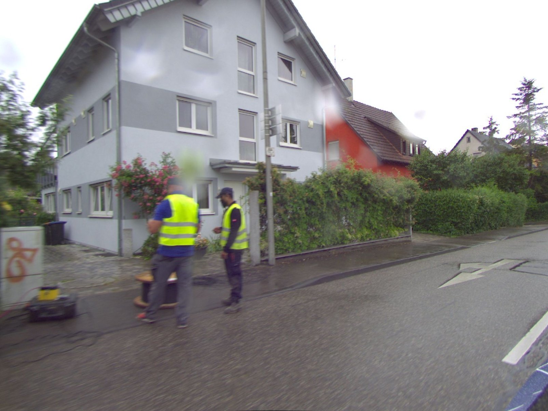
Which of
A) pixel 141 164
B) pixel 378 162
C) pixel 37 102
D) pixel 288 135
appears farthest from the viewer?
pixel 378 162

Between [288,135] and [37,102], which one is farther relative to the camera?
[288,135]

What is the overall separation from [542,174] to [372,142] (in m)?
23.5

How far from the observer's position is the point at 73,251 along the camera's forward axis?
40.2 ft

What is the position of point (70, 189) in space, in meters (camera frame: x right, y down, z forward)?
(-9.66, -0.75, 16.16)

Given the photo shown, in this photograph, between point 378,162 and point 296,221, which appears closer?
point 296,221

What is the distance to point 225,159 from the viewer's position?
13.3 meters

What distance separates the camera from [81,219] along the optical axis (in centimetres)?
1455

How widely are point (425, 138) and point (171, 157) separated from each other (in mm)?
19988

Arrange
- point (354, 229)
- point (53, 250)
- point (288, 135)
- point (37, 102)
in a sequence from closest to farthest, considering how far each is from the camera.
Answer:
point (37, 102)
point (354, 229)
point (53, 250)
point (288, 135)

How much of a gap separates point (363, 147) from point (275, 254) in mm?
15022

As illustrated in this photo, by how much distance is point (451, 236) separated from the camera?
51.3 feet

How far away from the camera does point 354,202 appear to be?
35.0 ft

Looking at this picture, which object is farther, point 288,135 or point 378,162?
point 378,162

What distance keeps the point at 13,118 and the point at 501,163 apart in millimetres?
25838

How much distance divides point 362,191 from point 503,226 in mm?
14335

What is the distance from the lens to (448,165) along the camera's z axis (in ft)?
56.7

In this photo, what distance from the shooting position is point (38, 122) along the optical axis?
188 inches

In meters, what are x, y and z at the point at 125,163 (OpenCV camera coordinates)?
(-4.41, -1.21, 10.14)

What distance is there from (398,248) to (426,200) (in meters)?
7.48

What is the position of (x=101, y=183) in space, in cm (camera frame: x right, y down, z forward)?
(-641, -80, 1263)

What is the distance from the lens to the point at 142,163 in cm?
976

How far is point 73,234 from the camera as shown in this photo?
51.4 ft
